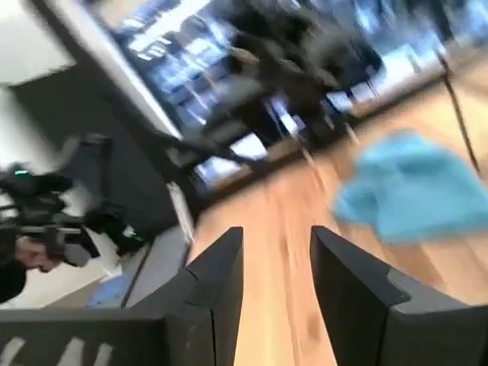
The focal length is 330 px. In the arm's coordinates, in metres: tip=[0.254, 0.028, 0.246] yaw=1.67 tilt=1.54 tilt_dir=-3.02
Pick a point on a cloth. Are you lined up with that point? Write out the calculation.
Cloth: at (415, 198)
Where the gripper would land if lowered straight down: below the picture
Gap right in the picture ≈ 0.120 m
Gap up in the picture ≈ 0.313 m
Picture right, in the arm's axes = (cos(yaw), sin(yaw)) = (cos(1.67), sin(1.67)) = (-0.099, 0.995)
Picture up, in the arm's axes = (-sin(yaw), cos(yaw)) = (-0.995, -0.099)
Move = gap right × picture right + gap up × picture up = 0.120 × (-0.099, 0.995) + 0.313 × (-0.995, -0.099) = (-0.323, 0.088) m
Goal = tip + move = (0.254, 0.028) + (-0.323, 0.088) = (-0.069, 0.116) m
Distance to move = √((-0.323)² + 0.088²) = 0.335 m
Lined up (within 0.02 m)? 0.335 ≥ 0.02, so no
